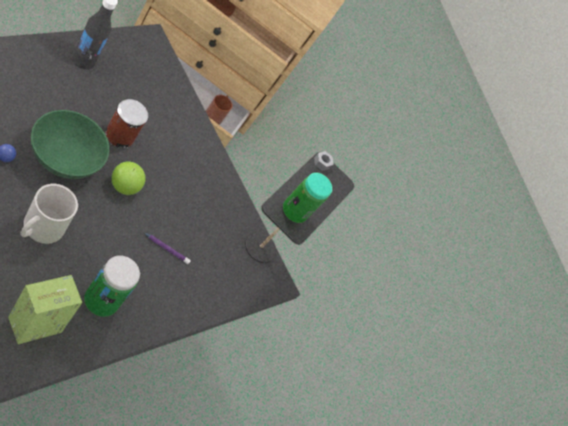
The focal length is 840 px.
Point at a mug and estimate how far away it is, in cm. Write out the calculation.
Position in the image: (52, 207)
Edge pixels: (37, 240), (63, 186)
Size in the image = √((63 - 37)² + (240 - 186)²) = 60 px
Real size ≈ 13.2 cm
Depth = focal length × real size / size in the image = 840 × 13.2 / 60 = 184.8 cm
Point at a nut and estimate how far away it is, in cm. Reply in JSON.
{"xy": [327, 160], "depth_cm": 198.9}
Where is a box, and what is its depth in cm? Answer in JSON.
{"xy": [44, 309], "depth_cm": 159.8}
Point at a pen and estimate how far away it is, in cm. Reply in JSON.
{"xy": [168, 248], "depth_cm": 197.3}
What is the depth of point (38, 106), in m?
2.012
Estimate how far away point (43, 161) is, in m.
1.869
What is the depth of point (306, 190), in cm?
177.8
